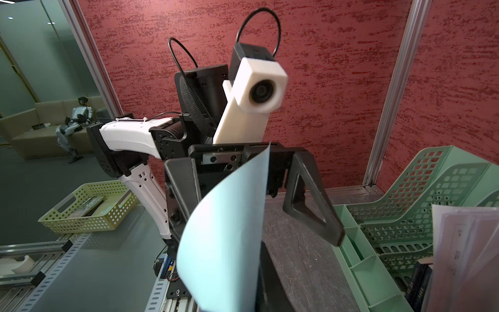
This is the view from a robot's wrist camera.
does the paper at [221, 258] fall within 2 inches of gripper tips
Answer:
yep
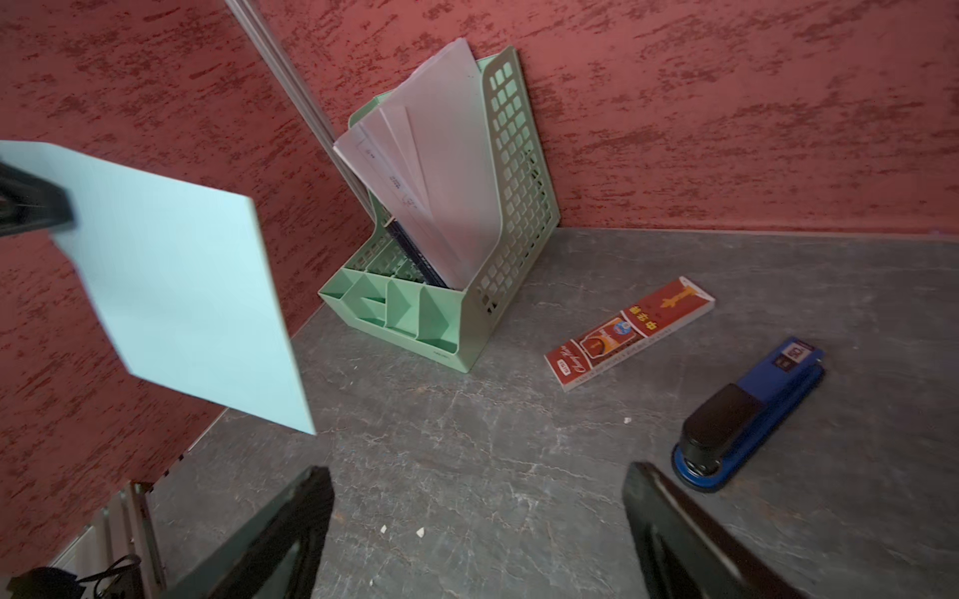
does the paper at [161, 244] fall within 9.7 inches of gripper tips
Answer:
yep
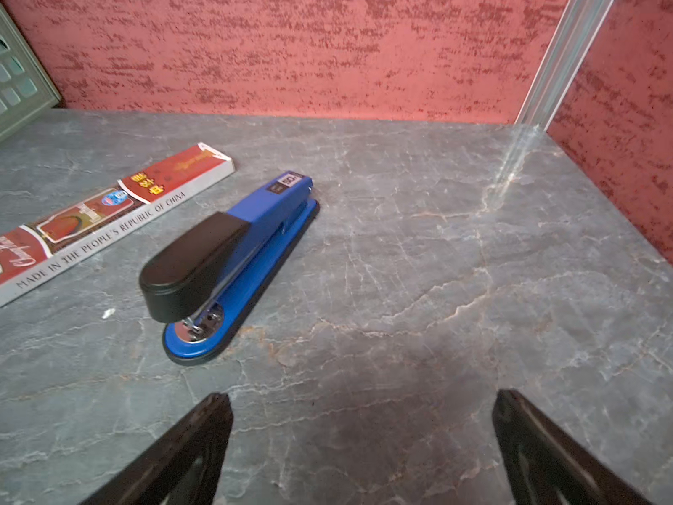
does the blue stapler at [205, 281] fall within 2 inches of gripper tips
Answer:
nope
